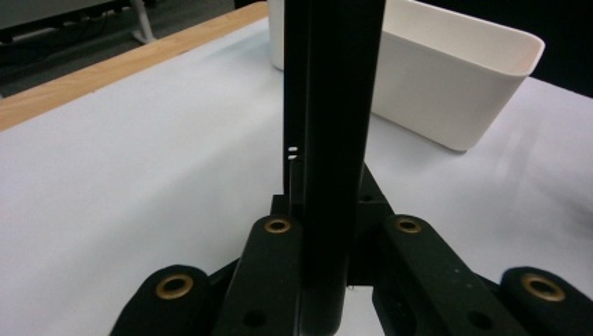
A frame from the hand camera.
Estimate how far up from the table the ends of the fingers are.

Roughly 12.4 centimetres

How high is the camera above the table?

Roughly 21.2 centimetres

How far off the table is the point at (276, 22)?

Roughly 6.8 centimetres

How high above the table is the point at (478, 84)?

Roughly 8.1 centimetres

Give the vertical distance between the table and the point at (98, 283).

Roughly 0.0 centimetres

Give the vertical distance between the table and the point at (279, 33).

Roughly 5.5 centimetres

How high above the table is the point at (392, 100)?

Roughly 3.0 centimetres

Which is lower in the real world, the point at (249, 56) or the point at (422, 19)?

The point at (249, 56)

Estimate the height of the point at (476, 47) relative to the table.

Roughly 6.8 centimetres

